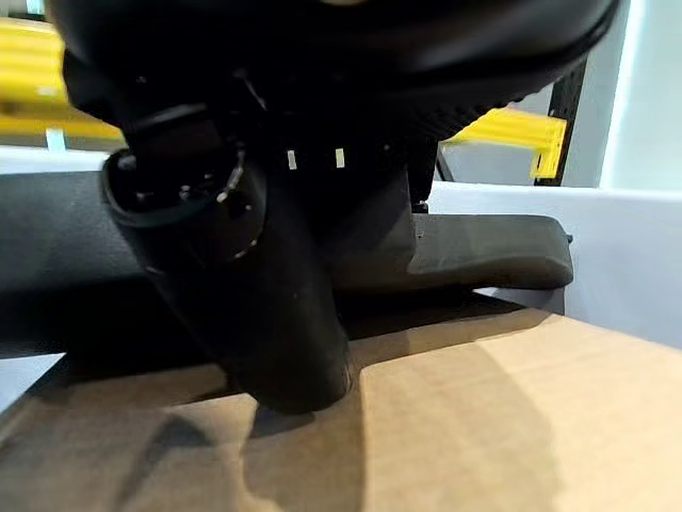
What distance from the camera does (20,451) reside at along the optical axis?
84mm

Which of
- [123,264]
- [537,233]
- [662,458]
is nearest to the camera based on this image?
[662,458]

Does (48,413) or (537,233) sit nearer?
(48,413)

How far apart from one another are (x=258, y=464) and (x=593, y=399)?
11.1cm

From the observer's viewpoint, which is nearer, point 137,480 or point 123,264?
point 137,480

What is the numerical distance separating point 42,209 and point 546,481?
175mm

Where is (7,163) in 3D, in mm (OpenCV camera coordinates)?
(-165, -51, 157)

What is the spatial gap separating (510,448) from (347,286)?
8.0cm

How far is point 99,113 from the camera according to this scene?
2.58 inches

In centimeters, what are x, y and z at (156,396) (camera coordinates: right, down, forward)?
(-6.5, 4.6, 11.4)

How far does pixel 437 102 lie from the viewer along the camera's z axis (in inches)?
2.55

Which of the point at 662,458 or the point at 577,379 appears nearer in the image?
the point at 662,458

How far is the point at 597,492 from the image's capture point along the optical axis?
8.6cm

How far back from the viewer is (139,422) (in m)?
0.102

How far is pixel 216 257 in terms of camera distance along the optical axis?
6.2 cm

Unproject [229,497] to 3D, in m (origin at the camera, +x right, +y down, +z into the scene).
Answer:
(-0.028, 0.058, 0.081)

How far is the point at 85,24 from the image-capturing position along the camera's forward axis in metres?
0.047

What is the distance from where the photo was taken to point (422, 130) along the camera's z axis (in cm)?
7.9

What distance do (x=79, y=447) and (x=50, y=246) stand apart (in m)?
0.064

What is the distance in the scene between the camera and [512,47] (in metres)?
0.049

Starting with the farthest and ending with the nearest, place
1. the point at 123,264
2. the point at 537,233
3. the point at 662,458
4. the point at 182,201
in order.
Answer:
the point at 537,233
the point at 123,264
the point at 662,458
the point at 182,201

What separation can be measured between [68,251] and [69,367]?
0.196 ft

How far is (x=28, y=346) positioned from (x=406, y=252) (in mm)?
152
